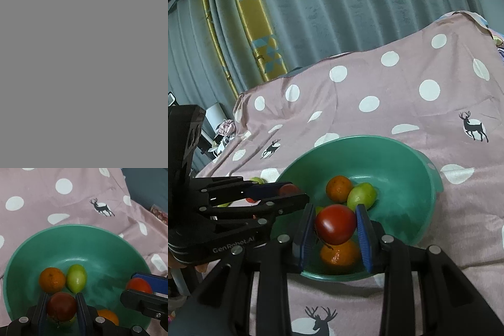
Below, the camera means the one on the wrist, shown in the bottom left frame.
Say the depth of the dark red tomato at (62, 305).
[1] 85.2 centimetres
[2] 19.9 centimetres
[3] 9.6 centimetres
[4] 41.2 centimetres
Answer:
[3]
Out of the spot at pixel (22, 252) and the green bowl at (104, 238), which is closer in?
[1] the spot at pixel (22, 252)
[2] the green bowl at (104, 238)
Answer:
[1]
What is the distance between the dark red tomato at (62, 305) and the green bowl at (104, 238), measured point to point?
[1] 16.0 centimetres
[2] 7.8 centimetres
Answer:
[1]
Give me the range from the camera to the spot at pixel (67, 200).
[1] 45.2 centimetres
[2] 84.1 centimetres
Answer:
[1]
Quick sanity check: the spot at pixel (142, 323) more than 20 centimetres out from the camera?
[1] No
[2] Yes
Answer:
[1]
